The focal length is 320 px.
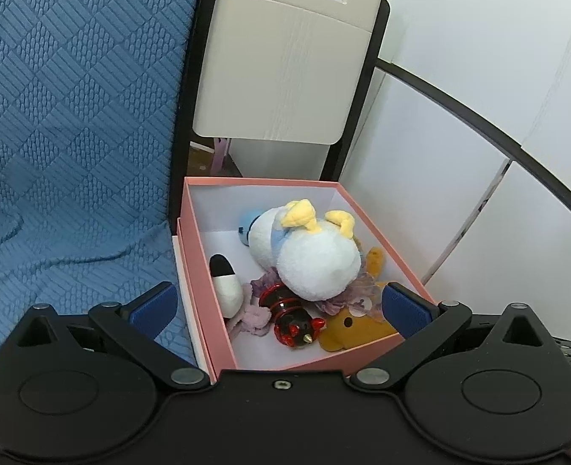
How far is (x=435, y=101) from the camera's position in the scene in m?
0.515

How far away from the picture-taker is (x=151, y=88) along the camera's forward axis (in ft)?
1.409

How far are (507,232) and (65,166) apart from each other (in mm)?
732

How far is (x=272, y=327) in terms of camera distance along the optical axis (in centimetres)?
47.5

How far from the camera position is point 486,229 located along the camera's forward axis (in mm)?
462

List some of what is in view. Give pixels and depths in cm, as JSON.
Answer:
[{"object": "pink box", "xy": [203, 280], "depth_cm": 39.1}]

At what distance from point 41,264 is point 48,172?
0.513ft

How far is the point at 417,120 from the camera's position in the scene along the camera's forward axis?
21.86 inches

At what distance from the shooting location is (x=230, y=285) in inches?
16.06

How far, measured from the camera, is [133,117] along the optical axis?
17.59 inches

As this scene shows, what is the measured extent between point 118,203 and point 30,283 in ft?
0.711

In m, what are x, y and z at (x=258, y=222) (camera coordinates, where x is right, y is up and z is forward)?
(-0.045, 0.016, 0.540)

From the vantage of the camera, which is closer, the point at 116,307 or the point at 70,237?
the point at 116,307

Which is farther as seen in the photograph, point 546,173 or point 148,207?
point 148,207

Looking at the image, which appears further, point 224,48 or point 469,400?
point 224,48

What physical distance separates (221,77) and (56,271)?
1.379 feet

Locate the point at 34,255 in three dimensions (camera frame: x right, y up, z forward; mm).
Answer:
(-434, -46, 436)

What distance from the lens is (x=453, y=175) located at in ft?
1.668
